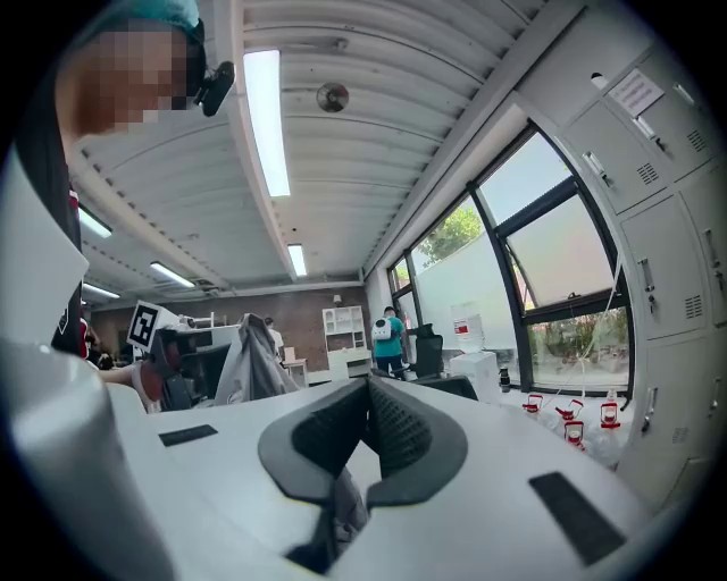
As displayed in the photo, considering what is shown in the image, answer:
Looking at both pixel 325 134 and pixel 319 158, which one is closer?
pixel 325 134

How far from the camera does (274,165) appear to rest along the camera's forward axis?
1.203m

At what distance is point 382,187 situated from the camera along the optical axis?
2233 millimetres

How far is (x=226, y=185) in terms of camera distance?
5.339 feet

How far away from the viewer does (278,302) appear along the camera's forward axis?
189.50 inches

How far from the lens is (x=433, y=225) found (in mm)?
2651

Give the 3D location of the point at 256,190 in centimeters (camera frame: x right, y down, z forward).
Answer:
(-123.0, -114.6, 159.0)

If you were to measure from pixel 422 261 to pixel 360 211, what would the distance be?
1472 mm

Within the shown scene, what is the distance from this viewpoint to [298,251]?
9.429ft

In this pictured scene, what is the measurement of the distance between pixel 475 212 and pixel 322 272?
164.40 inches

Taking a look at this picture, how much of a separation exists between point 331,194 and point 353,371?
4.472 metres

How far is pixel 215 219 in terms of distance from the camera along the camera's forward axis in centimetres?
210.0

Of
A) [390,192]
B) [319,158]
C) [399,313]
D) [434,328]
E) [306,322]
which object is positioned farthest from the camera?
[306,322]

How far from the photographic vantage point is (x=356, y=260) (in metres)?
4.561

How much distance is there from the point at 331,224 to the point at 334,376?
11.984 feet

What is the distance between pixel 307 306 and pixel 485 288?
14.674 ft

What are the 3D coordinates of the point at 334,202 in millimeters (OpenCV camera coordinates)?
(-458, -1338, 2403)

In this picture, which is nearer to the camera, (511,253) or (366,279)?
(511,253)

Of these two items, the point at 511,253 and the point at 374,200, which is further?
the point at 374,200

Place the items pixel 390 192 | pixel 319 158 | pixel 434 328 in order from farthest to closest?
1. pixel 434 328
2. pixel 390 192
3. pixel 319 158

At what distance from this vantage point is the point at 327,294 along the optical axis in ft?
16.894

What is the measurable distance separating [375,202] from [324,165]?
1024 mm

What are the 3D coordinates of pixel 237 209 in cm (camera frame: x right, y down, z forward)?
(-188.1, -121.5, 206.7)
